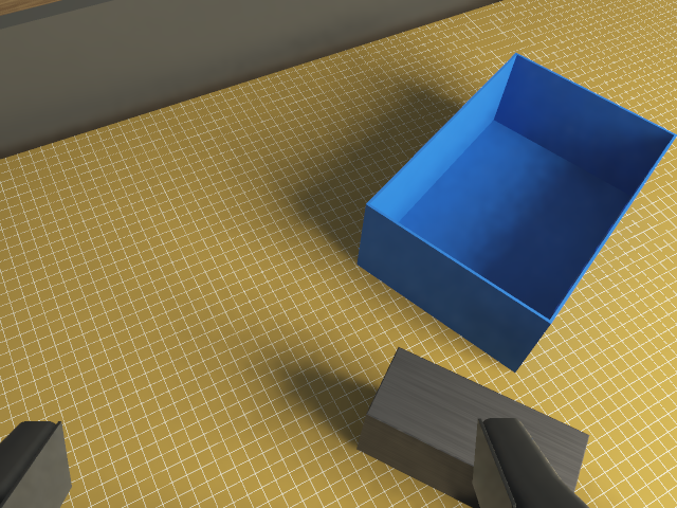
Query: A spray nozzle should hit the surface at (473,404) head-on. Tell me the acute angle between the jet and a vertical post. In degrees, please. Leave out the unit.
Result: 0
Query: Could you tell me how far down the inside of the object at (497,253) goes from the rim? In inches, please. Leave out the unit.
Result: 4
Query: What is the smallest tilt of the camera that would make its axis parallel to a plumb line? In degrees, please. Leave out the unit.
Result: 34
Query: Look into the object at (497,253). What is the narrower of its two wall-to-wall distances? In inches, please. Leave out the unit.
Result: 7
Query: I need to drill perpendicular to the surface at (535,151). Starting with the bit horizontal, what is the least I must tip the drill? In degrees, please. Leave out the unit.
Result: 90
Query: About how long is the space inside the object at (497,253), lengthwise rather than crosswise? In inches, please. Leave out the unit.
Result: 10
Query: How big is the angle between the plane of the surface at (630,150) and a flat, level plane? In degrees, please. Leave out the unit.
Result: 90
